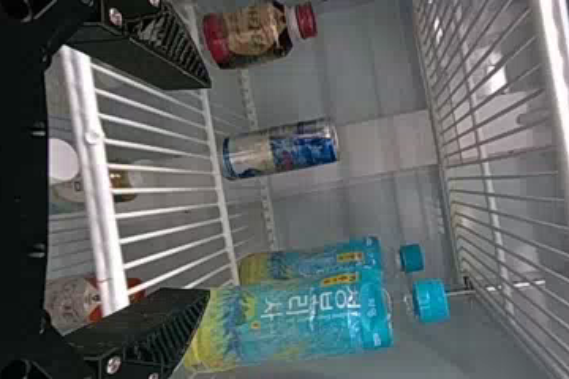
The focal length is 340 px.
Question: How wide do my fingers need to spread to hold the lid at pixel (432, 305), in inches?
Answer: 0.9 inches.

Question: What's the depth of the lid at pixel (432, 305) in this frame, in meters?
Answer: 0.251 meters.

